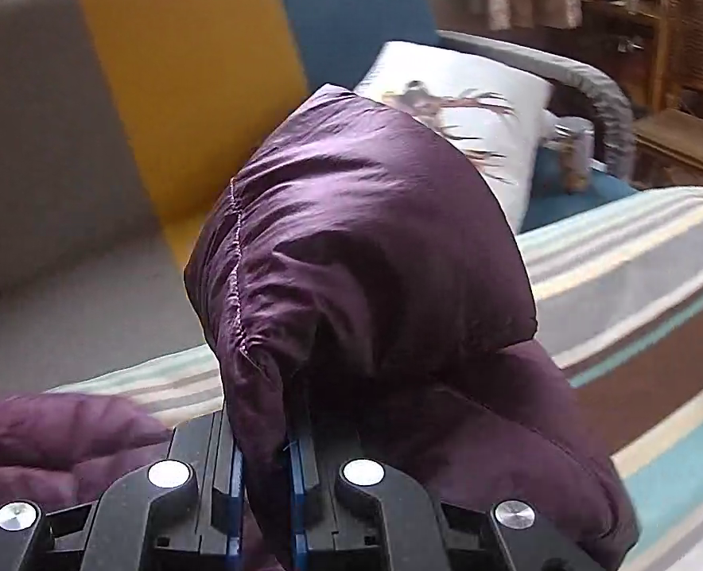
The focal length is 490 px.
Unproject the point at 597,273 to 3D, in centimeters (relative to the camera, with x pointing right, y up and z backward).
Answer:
(19.9, 0.7, -35.9)

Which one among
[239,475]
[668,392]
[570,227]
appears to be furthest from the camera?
[570,227]

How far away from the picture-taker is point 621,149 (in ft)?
2.637

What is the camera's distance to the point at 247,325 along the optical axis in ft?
0.310

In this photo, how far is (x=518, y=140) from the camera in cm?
69.0

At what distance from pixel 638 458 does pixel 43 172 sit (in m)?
0.969

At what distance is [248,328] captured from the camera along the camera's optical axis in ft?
0.306

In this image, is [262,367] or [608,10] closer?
[262,367]

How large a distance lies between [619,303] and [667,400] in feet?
0.321

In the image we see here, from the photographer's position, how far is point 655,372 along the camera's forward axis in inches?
10.71

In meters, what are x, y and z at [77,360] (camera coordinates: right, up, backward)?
(-0.378, -0.111, -0.604)

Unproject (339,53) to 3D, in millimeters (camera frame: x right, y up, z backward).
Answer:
(-10, 485, -951)

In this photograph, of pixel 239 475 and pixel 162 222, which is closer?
pixel 239 475

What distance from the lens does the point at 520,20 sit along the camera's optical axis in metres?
1.250

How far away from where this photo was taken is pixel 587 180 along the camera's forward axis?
789 mm

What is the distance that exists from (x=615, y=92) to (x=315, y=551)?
3.078 ft

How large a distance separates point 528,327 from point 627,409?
170mm

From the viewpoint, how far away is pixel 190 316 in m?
0.651

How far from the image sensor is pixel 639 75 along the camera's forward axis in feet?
4.095

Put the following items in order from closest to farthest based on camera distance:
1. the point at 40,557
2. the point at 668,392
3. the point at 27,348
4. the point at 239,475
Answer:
the point at 40,557 < the point at 239,475 < the point at 668,392 < the point at 27,348

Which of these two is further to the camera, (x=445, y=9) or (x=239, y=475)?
(x=445, y=9)

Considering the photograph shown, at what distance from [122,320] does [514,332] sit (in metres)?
0.652

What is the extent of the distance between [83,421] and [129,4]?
832 millimetres
